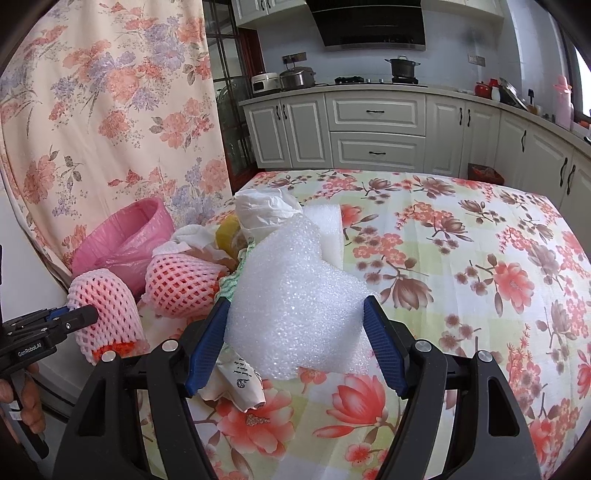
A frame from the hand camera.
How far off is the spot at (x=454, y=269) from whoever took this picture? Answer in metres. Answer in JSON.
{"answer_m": 0.238}
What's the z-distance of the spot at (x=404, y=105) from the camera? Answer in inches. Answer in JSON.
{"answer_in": 48.5}
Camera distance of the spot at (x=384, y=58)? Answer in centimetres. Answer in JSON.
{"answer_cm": 137.5}
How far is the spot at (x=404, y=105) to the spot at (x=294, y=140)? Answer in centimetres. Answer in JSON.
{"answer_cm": 94.7}
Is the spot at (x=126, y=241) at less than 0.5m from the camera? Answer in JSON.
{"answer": true}
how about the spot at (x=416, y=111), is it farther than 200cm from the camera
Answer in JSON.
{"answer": false}
